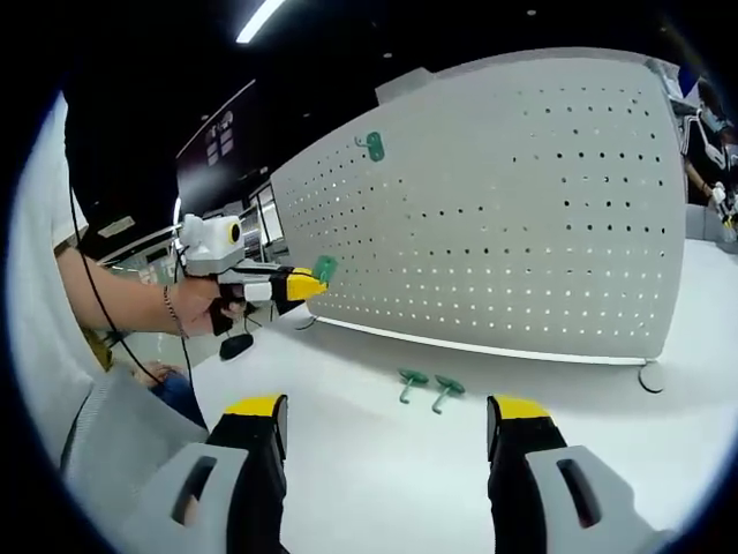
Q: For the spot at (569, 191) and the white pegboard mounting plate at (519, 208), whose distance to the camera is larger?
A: The white pegboard mounting plate at (519, 208).
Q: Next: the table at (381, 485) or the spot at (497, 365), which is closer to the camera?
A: The table at (381, 485).
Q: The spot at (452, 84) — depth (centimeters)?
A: 20.9 cm.
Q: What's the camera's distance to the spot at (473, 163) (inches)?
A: 9.6 in.
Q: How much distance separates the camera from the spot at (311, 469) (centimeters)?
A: 20.0 cm.
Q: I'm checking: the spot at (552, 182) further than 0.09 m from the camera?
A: Yes.
